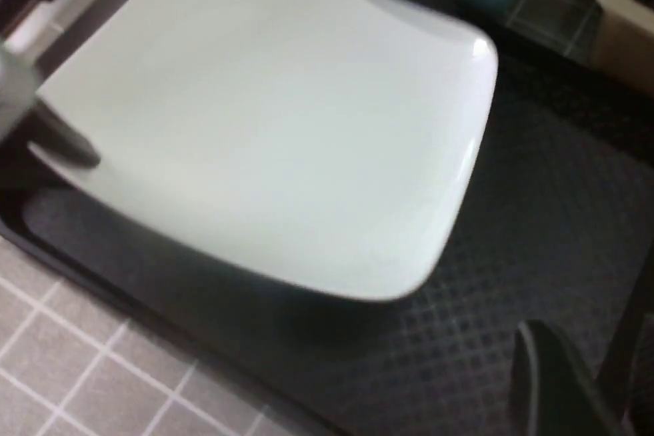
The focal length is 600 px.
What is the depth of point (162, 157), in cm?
35.2
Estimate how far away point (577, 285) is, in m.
0.385
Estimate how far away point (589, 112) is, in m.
0.433
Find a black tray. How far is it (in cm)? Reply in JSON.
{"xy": [591, 245], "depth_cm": 39.6}
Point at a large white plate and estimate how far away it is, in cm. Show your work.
Location: (275, 95)
Endpoints: (90, 39), (464, 190)
Span in pixels = √((464 - 90)² + (190 - 39)²) = 403 px
Real span ≈ 25.2 cm
Depth = focal length · real span / span in pixels = 600 · 25.2 / 403 = 37.5 cm
